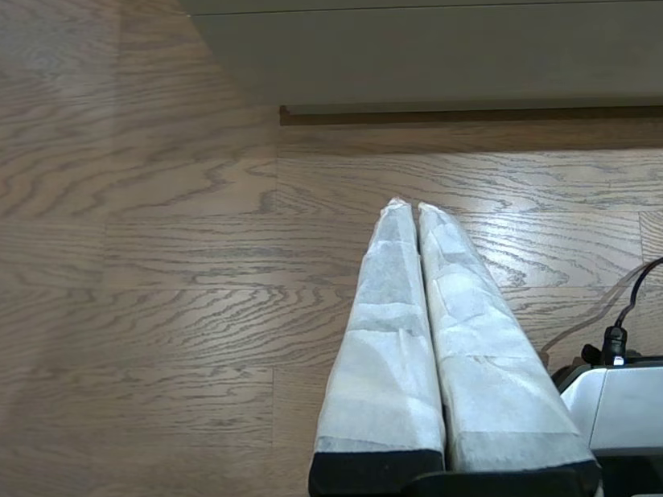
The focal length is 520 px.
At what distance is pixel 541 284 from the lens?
0.88 m

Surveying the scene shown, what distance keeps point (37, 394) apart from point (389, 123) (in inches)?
30.92

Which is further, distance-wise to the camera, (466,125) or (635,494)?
(466,125)

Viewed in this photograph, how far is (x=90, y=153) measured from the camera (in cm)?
100.8

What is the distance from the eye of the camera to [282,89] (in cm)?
82.3

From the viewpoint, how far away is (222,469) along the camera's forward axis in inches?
35.03

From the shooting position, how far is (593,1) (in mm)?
570

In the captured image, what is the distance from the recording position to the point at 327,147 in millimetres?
958

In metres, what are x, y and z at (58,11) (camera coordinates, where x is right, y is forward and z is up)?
(-0.536, 1.065, 0.467)

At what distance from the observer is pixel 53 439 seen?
3.058 ft

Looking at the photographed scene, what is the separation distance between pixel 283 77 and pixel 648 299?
0.70 m

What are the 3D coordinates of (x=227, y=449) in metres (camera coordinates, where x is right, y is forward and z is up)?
(-0.175, 0.895, -0.339)

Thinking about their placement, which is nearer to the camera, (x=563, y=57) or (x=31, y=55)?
(x=563, y=57)

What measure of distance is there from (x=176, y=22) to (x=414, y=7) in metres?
0.61

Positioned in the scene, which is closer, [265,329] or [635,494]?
[635,494]

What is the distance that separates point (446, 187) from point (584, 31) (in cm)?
35.1

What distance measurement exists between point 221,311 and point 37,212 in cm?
39.7

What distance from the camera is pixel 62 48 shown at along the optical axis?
3.445 feet

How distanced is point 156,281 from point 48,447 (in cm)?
33.4

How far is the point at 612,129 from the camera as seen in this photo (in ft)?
2.97

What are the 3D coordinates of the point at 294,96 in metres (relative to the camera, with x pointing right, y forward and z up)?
(-0.059, 0.850, 0.245)
